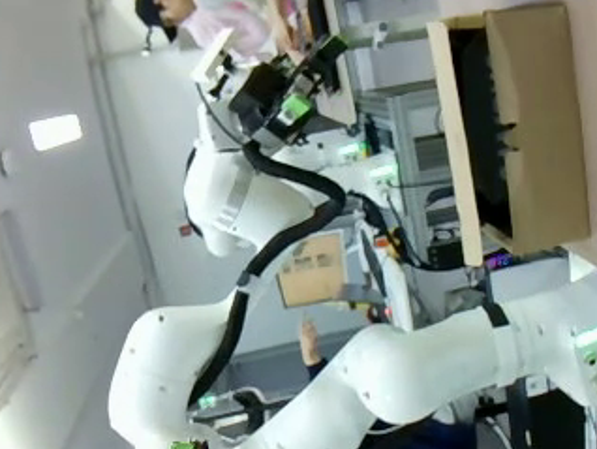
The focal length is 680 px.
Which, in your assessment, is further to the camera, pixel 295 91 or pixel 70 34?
pixel 70 34

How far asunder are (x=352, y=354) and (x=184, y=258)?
17.056ft

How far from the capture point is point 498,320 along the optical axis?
0.878m

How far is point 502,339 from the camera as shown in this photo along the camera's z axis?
86.4 cm

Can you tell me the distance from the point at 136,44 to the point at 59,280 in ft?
8.745

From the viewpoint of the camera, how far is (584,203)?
0.646 meters

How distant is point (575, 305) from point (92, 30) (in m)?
5.602

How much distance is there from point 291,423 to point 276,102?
0.409 m

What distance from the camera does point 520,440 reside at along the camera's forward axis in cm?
232.8

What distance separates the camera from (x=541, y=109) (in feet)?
2.024

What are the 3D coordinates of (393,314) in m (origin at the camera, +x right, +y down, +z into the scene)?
(0.385, 0.367, 2.757)

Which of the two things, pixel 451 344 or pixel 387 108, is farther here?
pixel 387 108

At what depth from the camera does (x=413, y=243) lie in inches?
94.85

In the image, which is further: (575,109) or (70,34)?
(70,34)

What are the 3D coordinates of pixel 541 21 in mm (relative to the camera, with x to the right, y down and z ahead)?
(224, -194, 597)

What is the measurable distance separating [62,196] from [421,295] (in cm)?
269.2

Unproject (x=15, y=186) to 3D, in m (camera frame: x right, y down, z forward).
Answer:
(-1.558, -0.222, 3.563)

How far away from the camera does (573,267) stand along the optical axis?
1.014 meters

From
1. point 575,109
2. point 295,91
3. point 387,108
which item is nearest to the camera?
point 575,109

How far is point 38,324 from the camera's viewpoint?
352.4 centimetres

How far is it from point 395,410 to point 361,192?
68.91 inches

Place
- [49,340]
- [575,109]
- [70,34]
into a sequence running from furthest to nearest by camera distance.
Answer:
[70,34]
[49,340]
[575,109]

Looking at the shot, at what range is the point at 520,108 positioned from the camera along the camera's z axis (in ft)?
2.017
